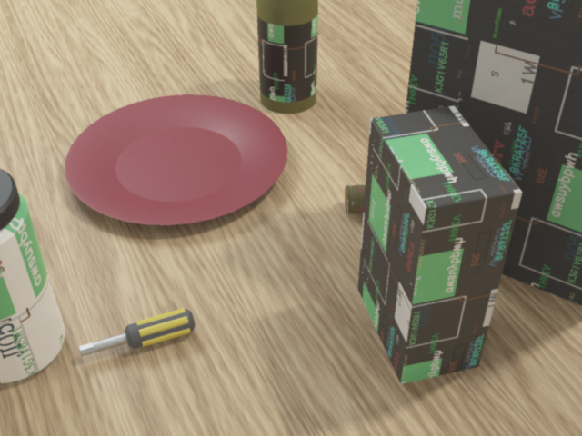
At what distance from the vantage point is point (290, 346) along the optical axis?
571 millimetres

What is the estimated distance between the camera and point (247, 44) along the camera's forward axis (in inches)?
36.85

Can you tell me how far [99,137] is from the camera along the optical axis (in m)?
0.762

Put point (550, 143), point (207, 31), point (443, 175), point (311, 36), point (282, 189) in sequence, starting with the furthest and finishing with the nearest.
point (207, 31)
point (311, 36)
point (282, 189)
point (550, 143)
point (443, 175)

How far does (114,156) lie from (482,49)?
38.6 centimetres

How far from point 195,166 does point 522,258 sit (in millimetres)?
319

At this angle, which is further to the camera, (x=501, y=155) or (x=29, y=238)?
(x=501, y=155)

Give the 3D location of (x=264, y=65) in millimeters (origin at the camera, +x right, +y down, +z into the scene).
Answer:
(-28, -160, 791)

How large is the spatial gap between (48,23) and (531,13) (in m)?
0.693

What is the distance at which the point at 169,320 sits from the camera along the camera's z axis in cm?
56.7

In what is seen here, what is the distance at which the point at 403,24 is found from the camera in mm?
974

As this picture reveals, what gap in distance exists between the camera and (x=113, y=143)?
29.92 inches

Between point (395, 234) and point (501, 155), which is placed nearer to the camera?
point (395, 234)

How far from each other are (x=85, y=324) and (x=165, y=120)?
27.8 cm

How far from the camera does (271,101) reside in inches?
31.94

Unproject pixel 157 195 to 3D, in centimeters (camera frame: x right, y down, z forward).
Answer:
(-12.4, -2.1, 70.4)

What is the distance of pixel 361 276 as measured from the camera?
23.52 inches

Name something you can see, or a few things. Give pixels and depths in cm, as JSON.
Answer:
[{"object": "screwdriver", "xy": [147, 331], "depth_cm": 56.0}, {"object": "plate", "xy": [175, 160], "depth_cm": 74.6}]
